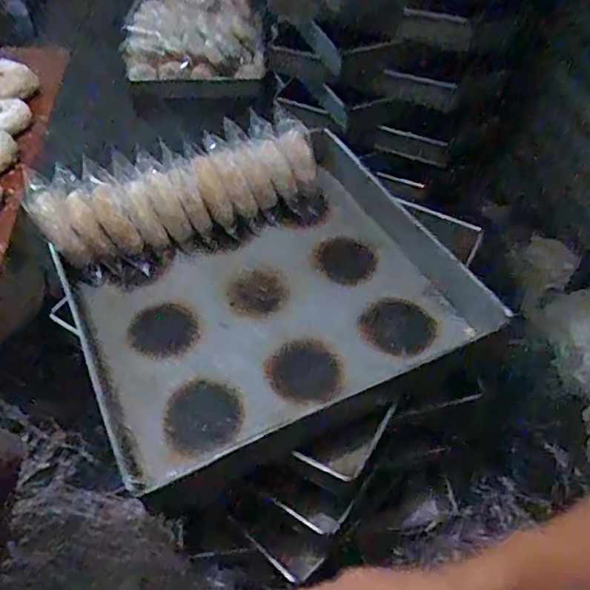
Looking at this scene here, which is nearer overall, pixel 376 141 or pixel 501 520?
pixel 501 520

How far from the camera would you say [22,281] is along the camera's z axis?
0.90 meters

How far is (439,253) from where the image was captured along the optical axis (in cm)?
64.8

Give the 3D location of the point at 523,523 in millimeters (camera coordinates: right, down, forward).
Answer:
(360, 360, 870)

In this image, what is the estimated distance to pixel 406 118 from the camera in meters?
1.04

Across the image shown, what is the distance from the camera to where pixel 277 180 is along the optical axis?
0.72 m

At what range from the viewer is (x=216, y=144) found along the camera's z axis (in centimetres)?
70.4

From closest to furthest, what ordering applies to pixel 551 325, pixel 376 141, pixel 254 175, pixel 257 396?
pixel 257 396 → pixel 254 175 → pixel 551 325 → pixel 376 141

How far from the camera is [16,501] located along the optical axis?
862 mm

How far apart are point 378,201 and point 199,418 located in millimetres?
351

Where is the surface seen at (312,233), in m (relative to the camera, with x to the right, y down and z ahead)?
(0.023, -0.083, 0.743)

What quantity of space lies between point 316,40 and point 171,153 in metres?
0.53

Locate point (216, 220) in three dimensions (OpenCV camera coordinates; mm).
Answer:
(-102, -96, 713)

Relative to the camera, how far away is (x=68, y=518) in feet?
2.81

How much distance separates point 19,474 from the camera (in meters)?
0.89

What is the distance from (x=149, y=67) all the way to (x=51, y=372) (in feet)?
3.41

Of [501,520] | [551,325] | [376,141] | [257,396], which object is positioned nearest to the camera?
[257,396]

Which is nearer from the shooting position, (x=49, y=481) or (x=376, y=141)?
(x=49, y=481)

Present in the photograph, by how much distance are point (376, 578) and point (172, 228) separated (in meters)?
0.48

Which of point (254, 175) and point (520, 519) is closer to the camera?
point (254, 175)

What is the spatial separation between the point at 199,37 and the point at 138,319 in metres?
1.20

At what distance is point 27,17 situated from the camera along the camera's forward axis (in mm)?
1995

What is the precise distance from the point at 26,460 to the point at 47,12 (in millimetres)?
1812
